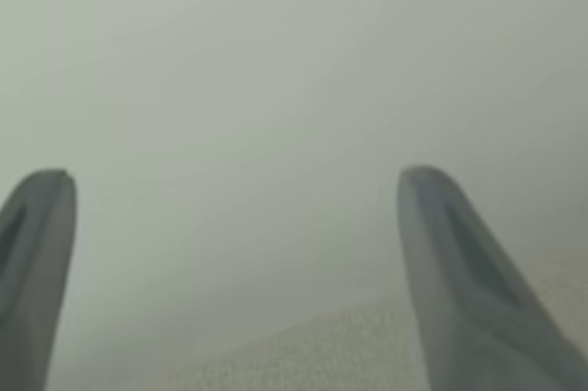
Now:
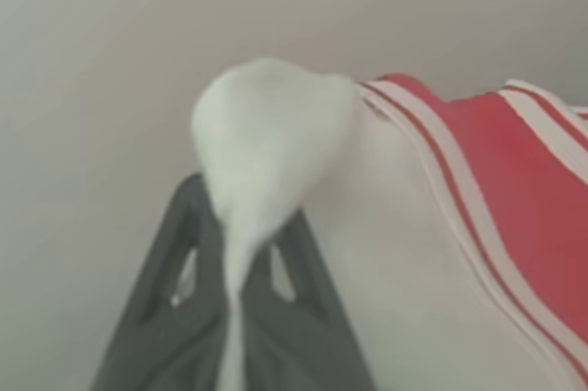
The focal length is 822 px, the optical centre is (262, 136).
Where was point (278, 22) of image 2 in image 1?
out of view
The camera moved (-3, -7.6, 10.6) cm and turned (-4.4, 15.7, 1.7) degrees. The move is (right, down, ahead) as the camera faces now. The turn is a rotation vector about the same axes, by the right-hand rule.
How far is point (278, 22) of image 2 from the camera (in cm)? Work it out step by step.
Match in image 1: out of view, so can't triangulate
Depth by eye: about 36.8 cm
